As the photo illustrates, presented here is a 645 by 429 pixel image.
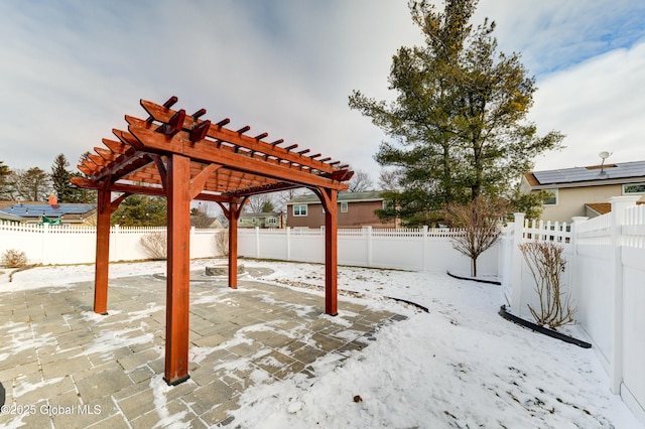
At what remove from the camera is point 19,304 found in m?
4.82

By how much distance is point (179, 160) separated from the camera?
248 cm

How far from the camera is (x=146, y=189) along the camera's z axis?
4.79 meters

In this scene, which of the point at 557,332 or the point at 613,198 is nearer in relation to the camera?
the point at 613,198

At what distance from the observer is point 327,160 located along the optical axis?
4262mm

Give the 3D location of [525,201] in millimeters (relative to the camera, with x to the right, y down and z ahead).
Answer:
(7679, -476, 9516)

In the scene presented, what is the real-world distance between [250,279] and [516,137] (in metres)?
10.9

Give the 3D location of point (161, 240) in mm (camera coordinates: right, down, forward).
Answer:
(-7770, 1242, 12164)

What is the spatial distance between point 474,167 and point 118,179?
10.8 meters

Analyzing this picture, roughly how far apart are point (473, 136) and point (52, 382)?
39.5ft

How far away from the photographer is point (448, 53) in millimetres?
9703

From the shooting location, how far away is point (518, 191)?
9.88 meters

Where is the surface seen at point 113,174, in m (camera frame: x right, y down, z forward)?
(-3.37, -0.64, 4.05)

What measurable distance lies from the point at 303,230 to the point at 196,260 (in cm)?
564

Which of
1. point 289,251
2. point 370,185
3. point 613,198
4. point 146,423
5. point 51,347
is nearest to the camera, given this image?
point 146,423

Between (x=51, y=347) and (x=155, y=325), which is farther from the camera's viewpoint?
(x=155, y=325)

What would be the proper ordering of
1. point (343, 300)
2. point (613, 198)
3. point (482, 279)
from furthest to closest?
point (482, 279) > point (343, 300) > point (613, 198)

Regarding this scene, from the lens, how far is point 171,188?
2396mm

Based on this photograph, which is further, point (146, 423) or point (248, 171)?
point (248, 171)

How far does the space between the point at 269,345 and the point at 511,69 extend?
11621 millimetres

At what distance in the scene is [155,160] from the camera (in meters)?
2.55

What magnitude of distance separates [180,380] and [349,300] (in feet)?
11.4

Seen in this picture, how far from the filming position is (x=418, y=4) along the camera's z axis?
391 inches
